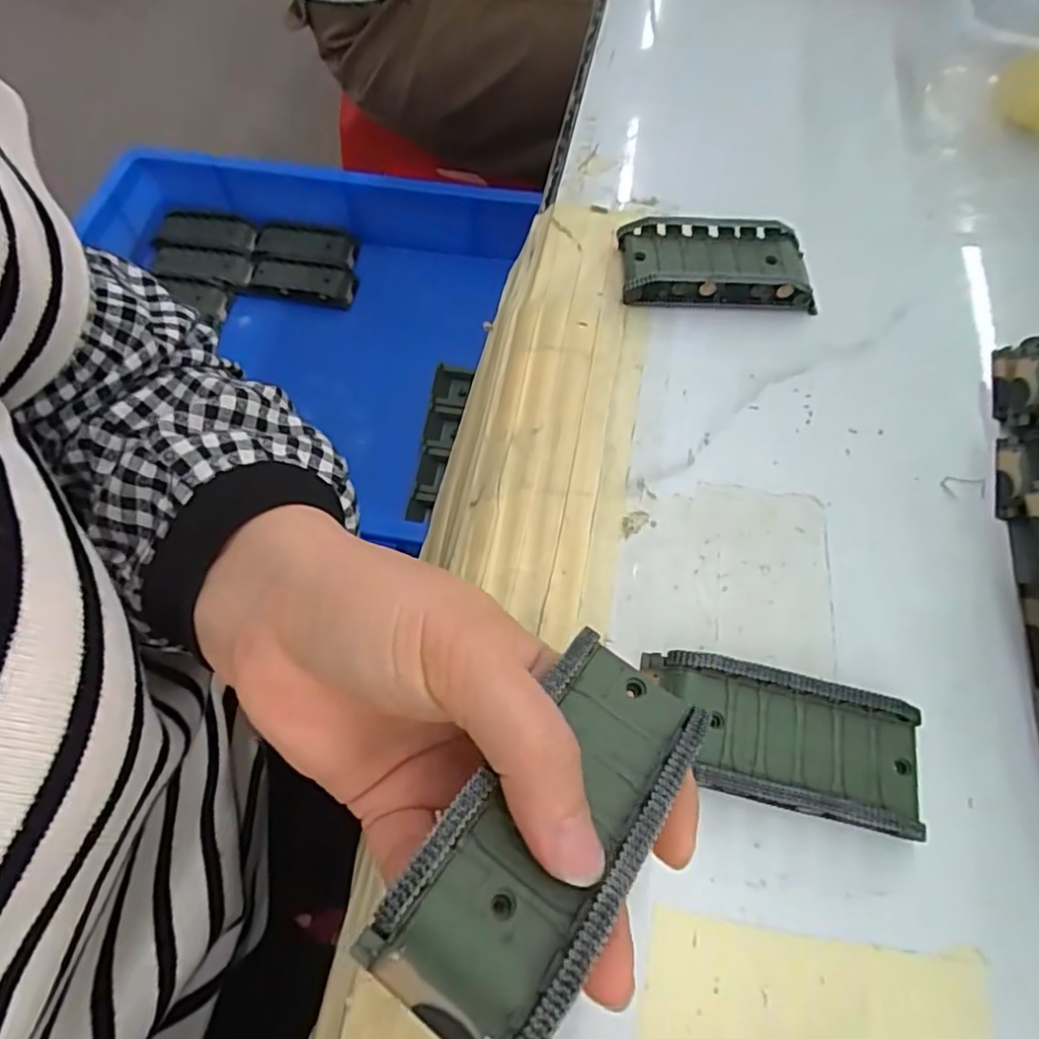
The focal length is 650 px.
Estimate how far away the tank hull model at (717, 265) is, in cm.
32.3
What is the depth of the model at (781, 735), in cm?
22.6
